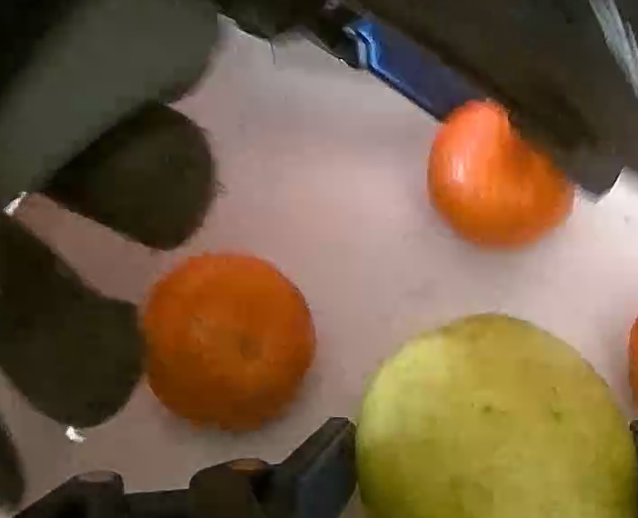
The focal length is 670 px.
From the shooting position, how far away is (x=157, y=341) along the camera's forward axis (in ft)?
0.536

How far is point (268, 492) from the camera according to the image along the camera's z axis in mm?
100

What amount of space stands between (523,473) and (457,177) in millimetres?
103

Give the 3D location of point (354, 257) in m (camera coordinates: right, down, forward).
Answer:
(0.011, 0.000, 0.206)

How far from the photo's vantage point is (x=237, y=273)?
0.545 ft

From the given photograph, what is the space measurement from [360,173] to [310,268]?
38mm

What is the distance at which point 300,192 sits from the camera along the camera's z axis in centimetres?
22.0

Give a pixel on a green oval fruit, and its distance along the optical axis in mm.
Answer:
[498,470], 102 mm

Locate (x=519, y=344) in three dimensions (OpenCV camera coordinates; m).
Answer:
(0.035, 0.015, 0.116)

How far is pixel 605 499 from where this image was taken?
3.95 inches

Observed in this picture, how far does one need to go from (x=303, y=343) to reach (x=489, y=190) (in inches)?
2.62

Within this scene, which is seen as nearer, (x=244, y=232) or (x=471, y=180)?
(x=471, y=180)

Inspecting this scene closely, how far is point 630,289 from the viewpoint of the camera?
185 millimetres

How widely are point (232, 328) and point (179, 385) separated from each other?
0.065ft

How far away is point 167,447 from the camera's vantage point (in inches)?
7.08

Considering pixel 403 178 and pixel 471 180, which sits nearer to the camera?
pixel 471 180

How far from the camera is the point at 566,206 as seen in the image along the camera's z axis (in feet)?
0.623
